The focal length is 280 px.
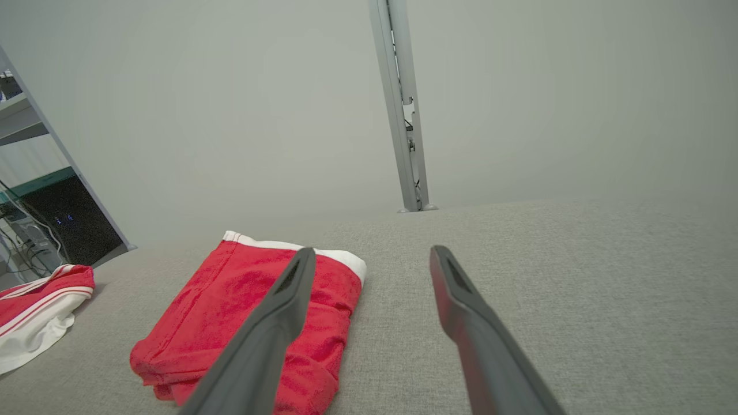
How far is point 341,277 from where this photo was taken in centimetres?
24.9

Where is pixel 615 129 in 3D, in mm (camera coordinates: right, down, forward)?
(505, -205, 559)

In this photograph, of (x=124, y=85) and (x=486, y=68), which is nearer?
(x=486, y=68)

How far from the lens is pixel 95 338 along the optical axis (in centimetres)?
30.5

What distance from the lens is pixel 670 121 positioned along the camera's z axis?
529 millimetres

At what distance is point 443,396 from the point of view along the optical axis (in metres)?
0.176

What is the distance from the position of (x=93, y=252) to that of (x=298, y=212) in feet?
4.466

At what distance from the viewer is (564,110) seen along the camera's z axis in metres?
0.563

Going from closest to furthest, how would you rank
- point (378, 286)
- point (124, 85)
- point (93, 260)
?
point (378, 286) → point (124, 85) → point (93, 260)

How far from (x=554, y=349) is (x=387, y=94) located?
0.570 metres

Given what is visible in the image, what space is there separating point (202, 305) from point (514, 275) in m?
0.267

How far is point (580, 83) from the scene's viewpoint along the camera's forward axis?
1.749 ft

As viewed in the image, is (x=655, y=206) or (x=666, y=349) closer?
(x=666, y=349)

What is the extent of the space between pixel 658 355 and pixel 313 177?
67.7 cm

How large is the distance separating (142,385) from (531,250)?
379 millimetres

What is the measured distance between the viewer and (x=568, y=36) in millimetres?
500

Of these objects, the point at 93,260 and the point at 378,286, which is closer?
the point at 378,286

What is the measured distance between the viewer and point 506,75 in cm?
55.3

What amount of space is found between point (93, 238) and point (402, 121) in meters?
1.722

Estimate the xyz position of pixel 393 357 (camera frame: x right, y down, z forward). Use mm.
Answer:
(18, 93, 207)

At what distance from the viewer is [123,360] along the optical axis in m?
0.265

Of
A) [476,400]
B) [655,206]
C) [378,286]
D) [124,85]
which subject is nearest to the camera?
[476,400]

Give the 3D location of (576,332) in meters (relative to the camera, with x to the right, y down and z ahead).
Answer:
(0.147, 0.072, 0.195)
